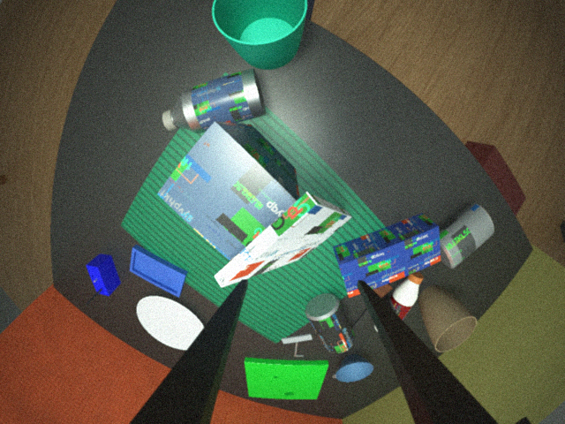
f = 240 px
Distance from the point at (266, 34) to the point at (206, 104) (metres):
0.147
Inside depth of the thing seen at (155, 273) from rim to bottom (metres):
0.008
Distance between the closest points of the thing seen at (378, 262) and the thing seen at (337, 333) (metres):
0.029
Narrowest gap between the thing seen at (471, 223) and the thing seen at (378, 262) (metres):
0.006
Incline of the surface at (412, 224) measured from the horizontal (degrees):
90
